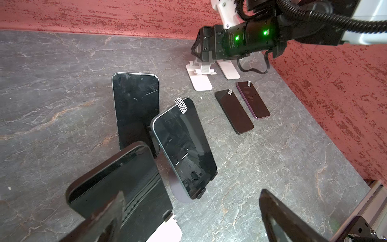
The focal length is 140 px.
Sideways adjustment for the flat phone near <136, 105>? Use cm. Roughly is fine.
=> left: 9 cm
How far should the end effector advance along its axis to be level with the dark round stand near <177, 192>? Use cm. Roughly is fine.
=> 13 cm
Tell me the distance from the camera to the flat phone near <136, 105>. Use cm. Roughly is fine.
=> 23 cm
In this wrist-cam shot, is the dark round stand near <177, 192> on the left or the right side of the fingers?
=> left
